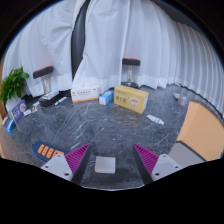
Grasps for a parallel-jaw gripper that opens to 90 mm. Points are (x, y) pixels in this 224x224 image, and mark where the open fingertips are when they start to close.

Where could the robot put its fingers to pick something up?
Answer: [[92, 165], [118, 166]]

